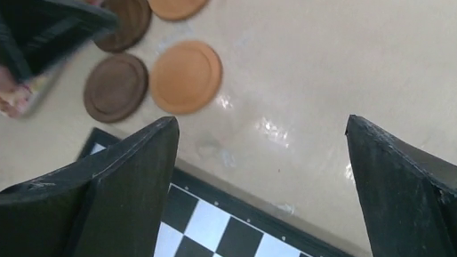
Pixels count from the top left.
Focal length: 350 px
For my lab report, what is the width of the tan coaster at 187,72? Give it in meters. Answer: 0.09 m
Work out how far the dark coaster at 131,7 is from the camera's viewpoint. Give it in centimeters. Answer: 46 cm
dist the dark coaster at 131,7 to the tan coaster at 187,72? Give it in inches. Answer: 5 in
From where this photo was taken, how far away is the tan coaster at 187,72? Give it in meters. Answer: 0.41 m
